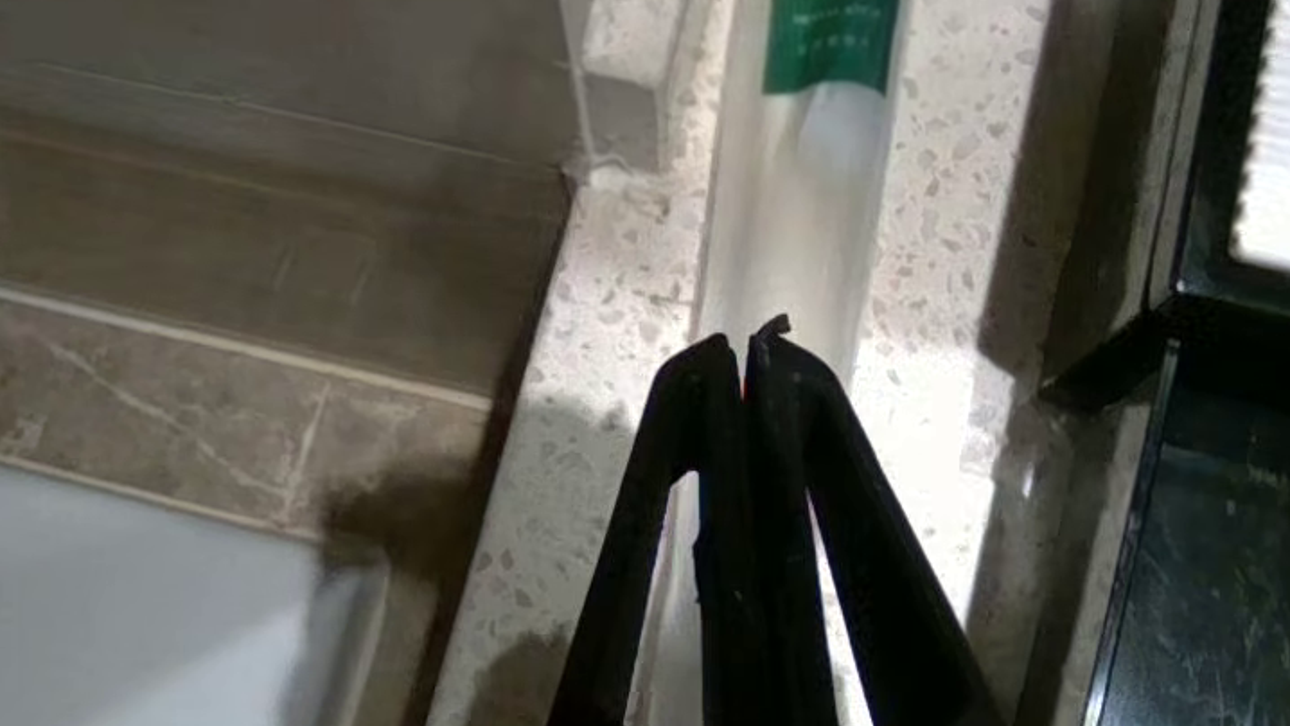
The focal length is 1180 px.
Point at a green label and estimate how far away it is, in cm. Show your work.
Location: (830, 8)
Edge pixels: (769, 30), (893, 30)
Apparent size = 893 − 769 = 124 px
Real size ≈ 2.6 cm
Depth = focal length × real size / apparent size = 1180 × 2.6 / 124 = 24.7 cm
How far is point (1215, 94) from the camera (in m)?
0.18
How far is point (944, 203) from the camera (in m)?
0.25
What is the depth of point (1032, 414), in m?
0.24
